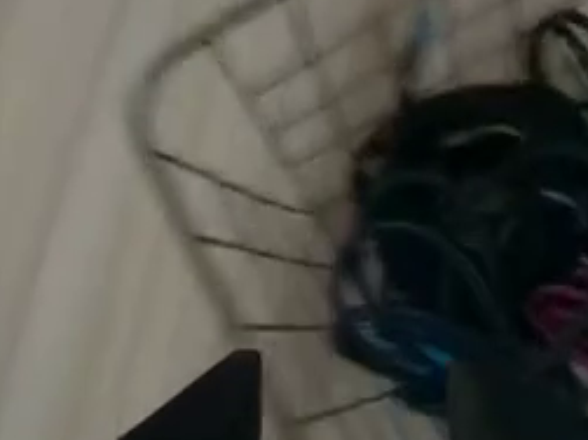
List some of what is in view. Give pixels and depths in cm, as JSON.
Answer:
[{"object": "black coil", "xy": [483, 211], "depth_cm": 26.9}]

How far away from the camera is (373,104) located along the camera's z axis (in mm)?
343

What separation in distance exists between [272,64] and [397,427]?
0.17 m

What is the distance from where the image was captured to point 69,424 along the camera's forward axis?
333 millimetres

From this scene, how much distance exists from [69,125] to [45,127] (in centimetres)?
1.2

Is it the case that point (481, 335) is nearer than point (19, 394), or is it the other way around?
point (481, 335)

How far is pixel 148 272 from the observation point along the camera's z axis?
13.53 inches

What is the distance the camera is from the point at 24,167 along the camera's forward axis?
14.51 inches

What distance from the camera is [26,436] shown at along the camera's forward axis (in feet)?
1.10

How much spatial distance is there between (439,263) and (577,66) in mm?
116

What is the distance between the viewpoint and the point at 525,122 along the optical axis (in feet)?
0.94

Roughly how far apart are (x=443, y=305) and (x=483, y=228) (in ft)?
0.10

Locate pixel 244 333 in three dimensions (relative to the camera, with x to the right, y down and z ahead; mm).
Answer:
(-21, 50, 329)

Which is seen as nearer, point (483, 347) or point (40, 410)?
point (483, 347)

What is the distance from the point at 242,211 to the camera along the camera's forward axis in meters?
0.34

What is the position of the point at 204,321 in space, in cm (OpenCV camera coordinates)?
(-3.9, 4.5, 33.3)

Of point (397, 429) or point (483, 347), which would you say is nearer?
point (483, 347)

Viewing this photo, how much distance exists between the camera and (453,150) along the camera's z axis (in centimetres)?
29.9
